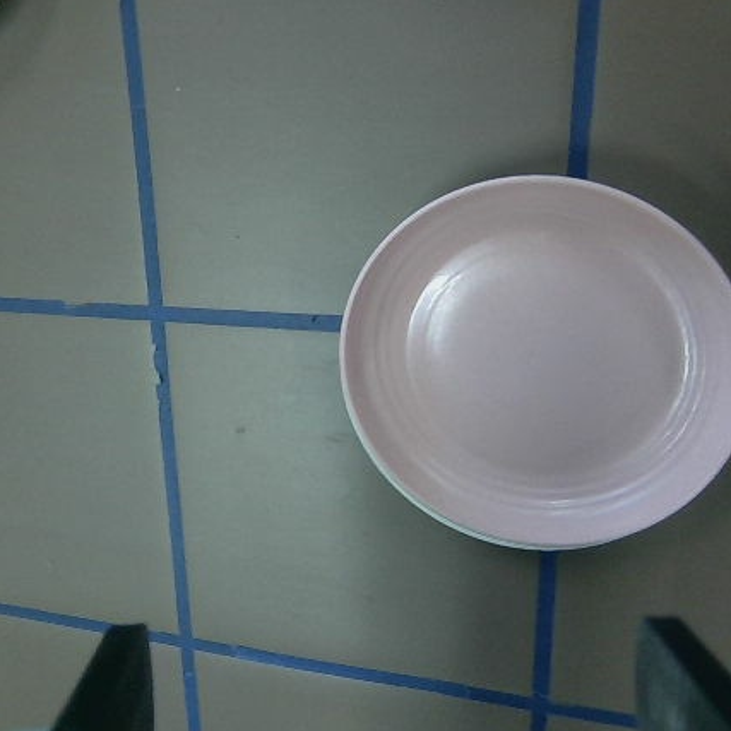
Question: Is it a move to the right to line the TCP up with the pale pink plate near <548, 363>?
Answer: Yep

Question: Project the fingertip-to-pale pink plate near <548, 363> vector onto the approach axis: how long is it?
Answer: About 0.268 metres

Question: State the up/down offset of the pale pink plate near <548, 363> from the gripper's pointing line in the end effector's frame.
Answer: Up 0.022 metres

